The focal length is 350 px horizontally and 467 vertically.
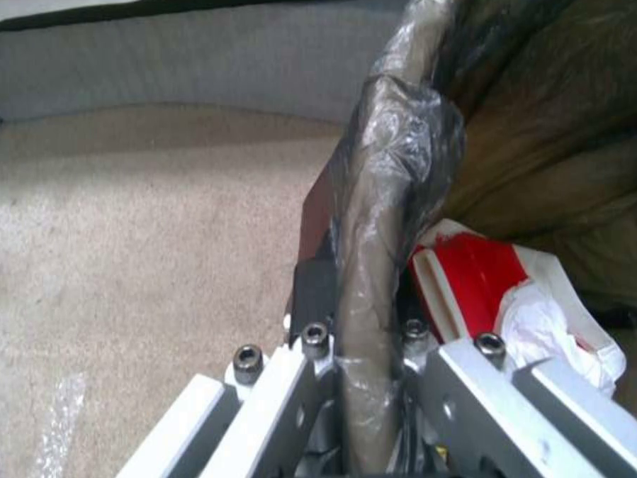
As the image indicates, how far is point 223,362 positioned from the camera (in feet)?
1.551

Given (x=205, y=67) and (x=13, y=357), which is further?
(x=205, y=67)

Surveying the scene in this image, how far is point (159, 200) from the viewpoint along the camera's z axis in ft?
1.984

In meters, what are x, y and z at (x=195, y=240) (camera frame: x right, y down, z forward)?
(-0.201, 0.002, 0.563)

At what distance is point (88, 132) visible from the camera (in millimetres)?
703

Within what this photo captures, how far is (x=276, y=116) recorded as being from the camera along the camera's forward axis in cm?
67.8

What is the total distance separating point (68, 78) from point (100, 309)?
380 millimetres

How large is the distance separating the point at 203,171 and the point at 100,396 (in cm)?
31.4

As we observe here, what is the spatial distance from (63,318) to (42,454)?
5.77 inches

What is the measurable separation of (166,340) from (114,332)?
0.082 m

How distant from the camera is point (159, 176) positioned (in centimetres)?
63.0

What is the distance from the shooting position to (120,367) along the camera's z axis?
1.572 ft

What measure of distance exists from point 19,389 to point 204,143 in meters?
0.401

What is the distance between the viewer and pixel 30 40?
610 mm

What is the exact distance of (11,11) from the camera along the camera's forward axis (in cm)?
46.9

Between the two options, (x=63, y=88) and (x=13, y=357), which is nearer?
(x=13, y=357)

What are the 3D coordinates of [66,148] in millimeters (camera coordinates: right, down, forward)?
(-511, -138, 687)

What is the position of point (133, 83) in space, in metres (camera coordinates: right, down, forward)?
(-0.368, -0.232, 0.678)

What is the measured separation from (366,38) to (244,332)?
37.6 centimetres

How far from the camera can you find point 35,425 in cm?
45.0
